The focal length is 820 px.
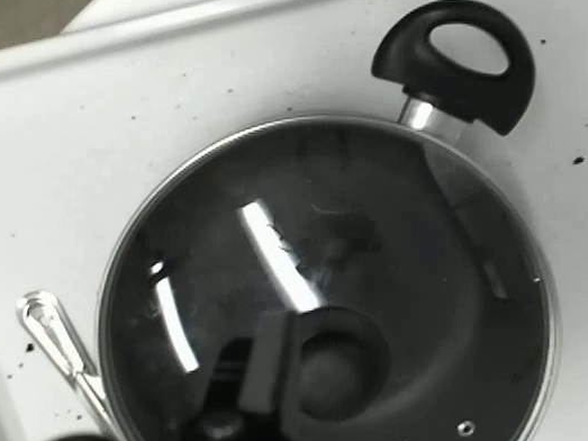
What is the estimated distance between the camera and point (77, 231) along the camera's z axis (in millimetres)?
572

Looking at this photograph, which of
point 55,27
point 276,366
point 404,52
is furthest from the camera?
point 55,27

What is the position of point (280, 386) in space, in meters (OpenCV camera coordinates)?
(-0.002, 0.026, 0.129)

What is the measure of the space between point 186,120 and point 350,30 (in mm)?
122

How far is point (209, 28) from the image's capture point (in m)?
0.542

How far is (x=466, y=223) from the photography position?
48.4 centimetres

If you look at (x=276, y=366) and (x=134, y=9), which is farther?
(x=134, y=9)

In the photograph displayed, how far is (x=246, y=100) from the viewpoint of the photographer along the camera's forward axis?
21.60 inches

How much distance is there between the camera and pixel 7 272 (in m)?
0.581

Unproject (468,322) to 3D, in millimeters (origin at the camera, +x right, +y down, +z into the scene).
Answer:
(107, 62, 496)

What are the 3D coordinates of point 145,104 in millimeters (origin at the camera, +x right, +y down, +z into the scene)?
(-96, -76, 554)

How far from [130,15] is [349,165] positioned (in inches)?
6.94

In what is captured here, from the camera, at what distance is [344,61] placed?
53.9cm

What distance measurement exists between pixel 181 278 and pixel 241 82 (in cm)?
13.3

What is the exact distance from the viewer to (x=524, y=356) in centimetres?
45.7

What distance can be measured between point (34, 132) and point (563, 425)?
1.358ft

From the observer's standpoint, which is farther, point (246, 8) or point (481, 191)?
point (246, 8)

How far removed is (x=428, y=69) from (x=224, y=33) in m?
0.177

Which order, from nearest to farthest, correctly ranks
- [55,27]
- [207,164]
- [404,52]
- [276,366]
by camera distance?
[276,366]
[404,52]
[207,164]
[55,27]

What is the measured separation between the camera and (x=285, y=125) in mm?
466

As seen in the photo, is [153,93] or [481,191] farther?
[153,93]

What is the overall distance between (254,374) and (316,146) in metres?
0.371

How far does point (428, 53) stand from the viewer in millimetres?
413
